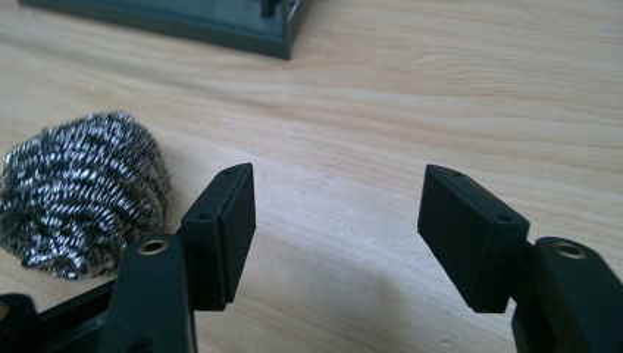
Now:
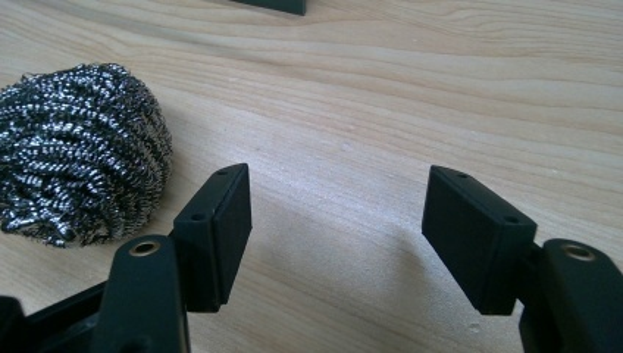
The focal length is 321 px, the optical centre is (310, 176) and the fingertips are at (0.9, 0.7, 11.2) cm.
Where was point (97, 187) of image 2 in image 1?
[108, 225]
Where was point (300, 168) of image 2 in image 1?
[287, 201]
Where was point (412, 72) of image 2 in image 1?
[386, 111]
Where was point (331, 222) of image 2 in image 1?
[316, 250]
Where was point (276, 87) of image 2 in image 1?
[265, 127]
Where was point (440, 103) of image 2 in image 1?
[411, 139]
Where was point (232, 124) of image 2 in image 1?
[225, 161]
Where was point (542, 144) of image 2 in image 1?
[502, 175]
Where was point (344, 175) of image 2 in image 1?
[327, 206]
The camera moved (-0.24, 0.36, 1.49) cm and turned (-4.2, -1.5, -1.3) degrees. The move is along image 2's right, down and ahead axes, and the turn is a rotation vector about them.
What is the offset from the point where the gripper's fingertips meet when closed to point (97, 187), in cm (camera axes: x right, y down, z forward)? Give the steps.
Same point in image 1: (108, 225)
Lens distortion: small
Without the rotation = (108, 225) rotated by (4.2, 1.5, 1.3) degrees = (120, 196)
Shift in x = 120 − 97 = 23 px
Pixels from centre = 120 − 310 = -190 px
Depth = (focal length × move right − pixels from centre × move ahead) ÷ shift = (321 × (-0.24) − (-190) × 1.49) ÷ 23 = (-77.04 − (-283.1)) ÷ 23 = 206.06 ÷ 23 = 9.0 cm
Right of the camera = (x − centre x) × depth ÷ focal length = (97 − 310) × 9.0 ÷ 321 = -6.0 cm
Down from the camera = (y − centre y) × depth ÷ focal length = (187 − 176) × 9.0 ÷ 321 = 0.3 cm
Offset = (right, down, depth) − fingertips = (-6.0, 0.3, 9.0) − (0.9, 0.7, 11.2) = (-6.9, -0.4, -2.2) cm
Would the fingertips close on that exact spot? no
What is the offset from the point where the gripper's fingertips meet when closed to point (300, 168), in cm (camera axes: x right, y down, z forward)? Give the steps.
Same point in image 1: (287, 201)
Lens distortion: small
Without the rotation = (287, 201) rotated by (4.2, 1.5, 1.3) degrees = (295, 177)
Shift in y = 177 − 168 = 9 px, too small to triangulate
Depth ≈ 13.0 cm
Right of the camera = (x − centre x) × depth ÷ focal length = (300 − 310) × 13.0 ÷ 321 = -0.4 cm
Down from the camera = (y − centre y) × depth ÷ focal length = (168 − 176) × 13.0 ÷ 321 = -0.3 cm
Offset = (right, down, depth) − fingertips = (-0.4, -0.3, 13.0) − (0.9, 0.7, 11.2) = (-1.3, -1.0, 1.8) cm
Would the fingertips close on that exact spot? no
